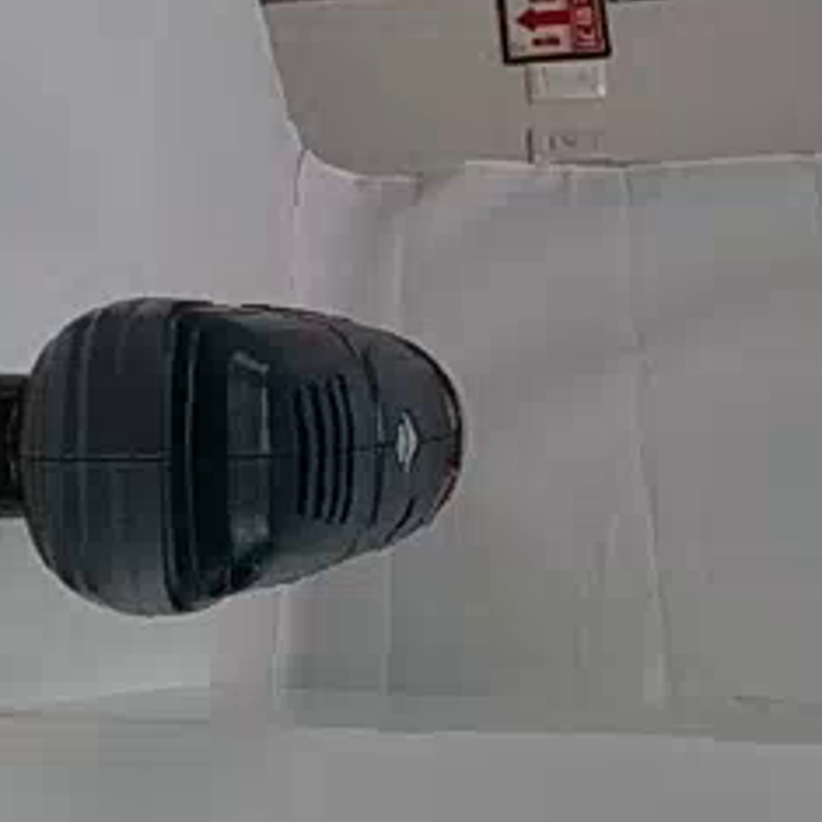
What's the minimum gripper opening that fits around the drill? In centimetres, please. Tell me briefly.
About 3.9 cm across.

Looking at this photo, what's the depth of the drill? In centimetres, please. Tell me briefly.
Somewhere near 9.3 cm.

